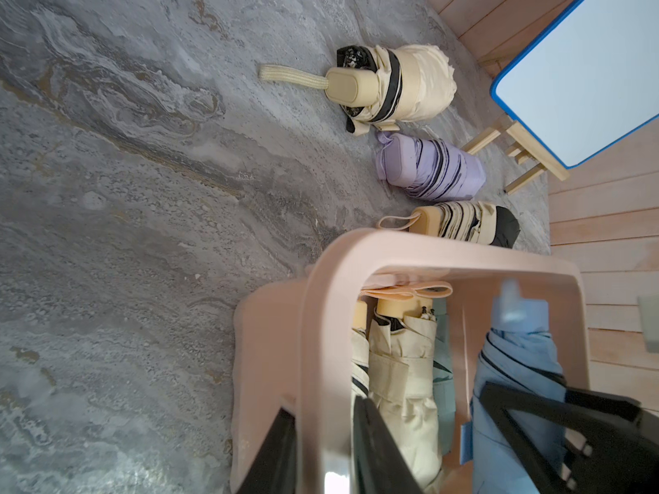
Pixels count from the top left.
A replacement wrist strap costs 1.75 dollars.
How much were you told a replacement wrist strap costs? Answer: 1.75 dollars
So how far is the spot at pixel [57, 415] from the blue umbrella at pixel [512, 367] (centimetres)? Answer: 26.9
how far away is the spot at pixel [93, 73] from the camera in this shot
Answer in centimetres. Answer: 16.5
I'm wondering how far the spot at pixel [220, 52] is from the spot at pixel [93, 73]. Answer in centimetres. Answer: 8.6
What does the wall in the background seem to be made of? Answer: Wooden planks
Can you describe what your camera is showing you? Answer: A pale pink bin holding folded umbrellas sits on a grey marbled surface, with more folded umbrellas and a small whiteboard on a stand behind it, while black gripper fingers reach in from the edge.
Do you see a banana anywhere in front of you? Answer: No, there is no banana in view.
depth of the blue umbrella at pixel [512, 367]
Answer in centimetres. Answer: 18.6
